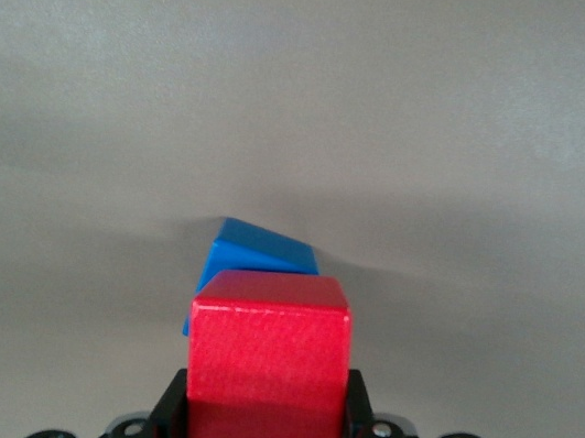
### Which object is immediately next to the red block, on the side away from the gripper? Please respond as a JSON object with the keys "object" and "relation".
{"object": "blue block", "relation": "next to the red block"}

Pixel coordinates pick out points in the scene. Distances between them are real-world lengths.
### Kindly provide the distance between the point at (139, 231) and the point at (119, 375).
It's about 8.9 cm.

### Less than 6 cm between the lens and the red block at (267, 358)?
no

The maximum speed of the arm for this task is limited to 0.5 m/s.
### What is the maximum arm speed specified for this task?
The maximum arm speed is 0.5 m/s.

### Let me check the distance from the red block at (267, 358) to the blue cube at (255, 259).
Around 6.0 cm, point to point.

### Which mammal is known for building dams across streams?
The beaver

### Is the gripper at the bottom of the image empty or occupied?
Occupied

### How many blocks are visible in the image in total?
There are two blocks visible.

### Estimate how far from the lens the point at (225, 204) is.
The point at (225, 204) sits about 22.6 cm away.

